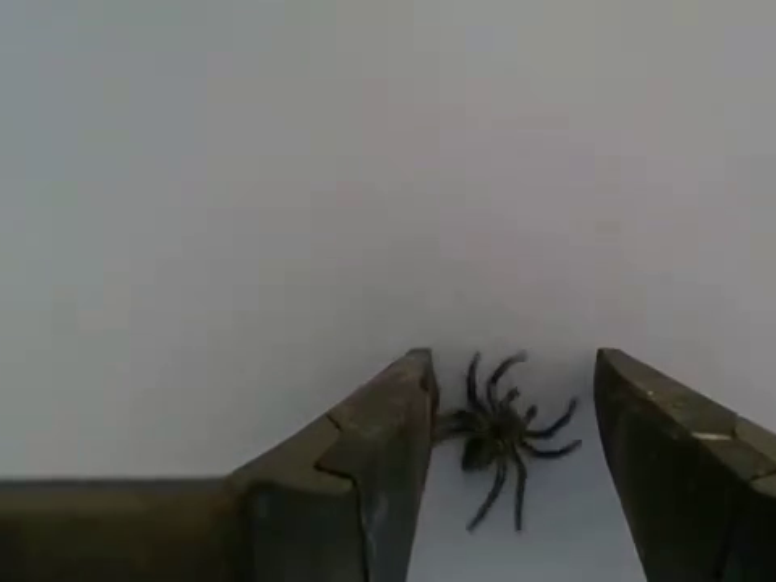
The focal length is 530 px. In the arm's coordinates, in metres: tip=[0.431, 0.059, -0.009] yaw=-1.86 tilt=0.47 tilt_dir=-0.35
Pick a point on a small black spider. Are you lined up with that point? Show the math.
Small black spider: at (501, 435)
Where the gripper would land: (513, 377)
Gap right in the image ≈ -0.003 m
Gap up in the image ≈ -0.010 m
Image right, in the arm's axes = (cos(yaw), sin(yaw)) = (cos(-1.86), sin(-1.86)) = (-0.285, -0.958)
Image up, in the arm's axes = (-sin(yaw), cos(yaw)) = (0.958, -0.285)
Move = gap right × image right + gap up × image up = -0.003 × (-0.285, -0.958) + (-0.010) × (0.958, -0.285) = (-0.009, 0.006) m
Goal = tip + move = (0.431, 0.059) + (-0.009, 0.006) = (0.422, 0.065) m
Distance to move = √((-0.009)² + 0.006²) = 0.011 m
Lined up (within 0.02 m)? 0.011 < 0.02, so yes
